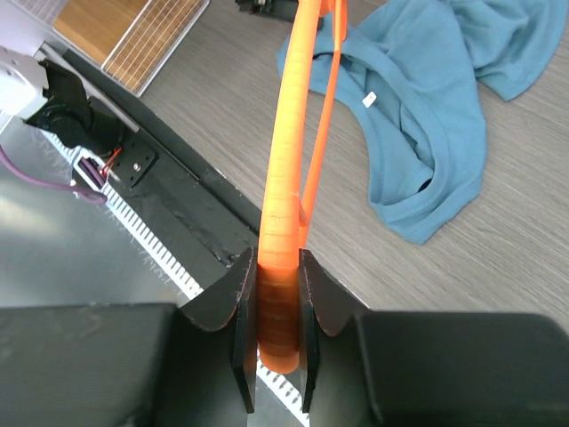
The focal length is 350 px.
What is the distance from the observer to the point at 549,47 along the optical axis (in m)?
0.38

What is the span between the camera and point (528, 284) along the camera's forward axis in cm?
34.9

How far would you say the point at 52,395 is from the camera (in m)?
0.03

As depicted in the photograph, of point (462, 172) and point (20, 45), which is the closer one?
point (462, 172)

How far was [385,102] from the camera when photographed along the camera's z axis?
1.371 ft

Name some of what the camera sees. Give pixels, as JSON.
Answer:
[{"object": "hanger", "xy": [289, 159]}]

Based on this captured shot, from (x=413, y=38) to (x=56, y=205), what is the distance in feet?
1.97

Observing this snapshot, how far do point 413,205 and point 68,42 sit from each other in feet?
2.24

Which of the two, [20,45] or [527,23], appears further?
[20,45]

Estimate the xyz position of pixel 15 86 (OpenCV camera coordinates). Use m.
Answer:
(-0.308, -0.144, 0.393)

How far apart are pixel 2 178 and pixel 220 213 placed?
47.9 centimetres

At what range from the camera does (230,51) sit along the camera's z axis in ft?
1.74

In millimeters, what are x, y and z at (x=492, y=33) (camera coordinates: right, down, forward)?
(218, -189, 363)

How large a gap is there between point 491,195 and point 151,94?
513mm

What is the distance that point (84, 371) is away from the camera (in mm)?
30

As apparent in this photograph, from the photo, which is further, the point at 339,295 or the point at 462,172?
the point at 462,172

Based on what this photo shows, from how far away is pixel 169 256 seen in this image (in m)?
0.49

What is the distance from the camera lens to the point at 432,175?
0.37 meters
